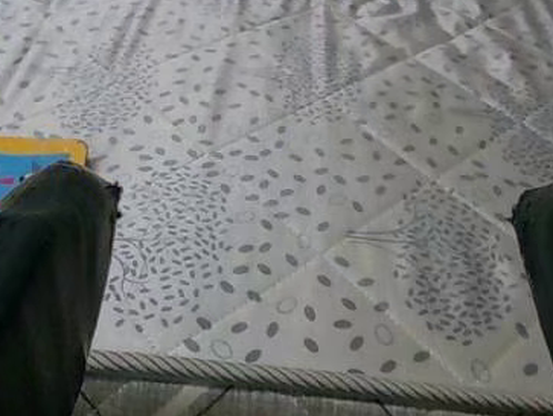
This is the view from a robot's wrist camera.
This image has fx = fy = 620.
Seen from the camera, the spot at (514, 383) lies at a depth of 0.292 meters.
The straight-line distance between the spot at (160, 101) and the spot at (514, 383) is 0.259 meters.
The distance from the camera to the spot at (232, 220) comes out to 0.338 meters.
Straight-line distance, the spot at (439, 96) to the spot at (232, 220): 0.189 meters.
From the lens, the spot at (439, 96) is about 0.436 meters away.
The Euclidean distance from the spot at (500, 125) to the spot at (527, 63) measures 0.093 meters.
